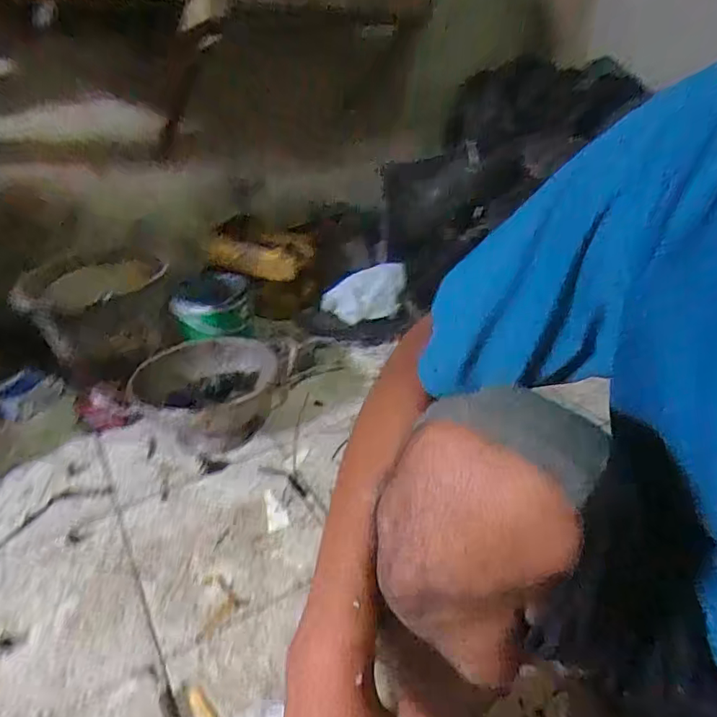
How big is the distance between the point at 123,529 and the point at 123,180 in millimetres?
1080

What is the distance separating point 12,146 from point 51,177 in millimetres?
145

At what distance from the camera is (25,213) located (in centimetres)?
143.6

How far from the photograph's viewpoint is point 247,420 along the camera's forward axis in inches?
42.31

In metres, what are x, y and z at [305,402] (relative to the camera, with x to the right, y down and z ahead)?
(-0.114, 0.096, 1.130)

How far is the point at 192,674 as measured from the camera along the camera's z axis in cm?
67.0

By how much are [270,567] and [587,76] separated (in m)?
1.624

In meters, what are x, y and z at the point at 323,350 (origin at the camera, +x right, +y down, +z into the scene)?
(-0.085, -0.018, 1.279)

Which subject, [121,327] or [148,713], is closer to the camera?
[148,713]

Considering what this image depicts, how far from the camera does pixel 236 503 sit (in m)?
0.892

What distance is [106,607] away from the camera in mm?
739

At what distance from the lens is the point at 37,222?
1465 mm

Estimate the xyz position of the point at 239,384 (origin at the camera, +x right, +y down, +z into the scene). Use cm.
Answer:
(-24.6, 5.3, 108.0)

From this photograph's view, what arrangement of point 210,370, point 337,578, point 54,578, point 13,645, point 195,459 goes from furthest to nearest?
1. point 210,370
2. point 195,459
3. point 54,578
4. point 13,645
5. point 337,578

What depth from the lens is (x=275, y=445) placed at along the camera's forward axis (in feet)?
3.366

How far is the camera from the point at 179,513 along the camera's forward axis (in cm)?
87.7

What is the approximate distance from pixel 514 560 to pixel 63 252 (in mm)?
1706

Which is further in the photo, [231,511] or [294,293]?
[294,293]

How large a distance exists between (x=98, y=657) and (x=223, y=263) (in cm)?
93.6

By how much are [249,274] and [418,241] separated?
1.535 ft

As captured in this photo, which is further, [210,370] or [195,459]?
[210,370]

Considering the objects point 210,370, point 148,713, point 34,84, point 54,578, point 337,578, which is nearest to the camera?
point 337,578

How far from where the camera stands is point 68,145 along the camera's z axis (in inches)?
55.02
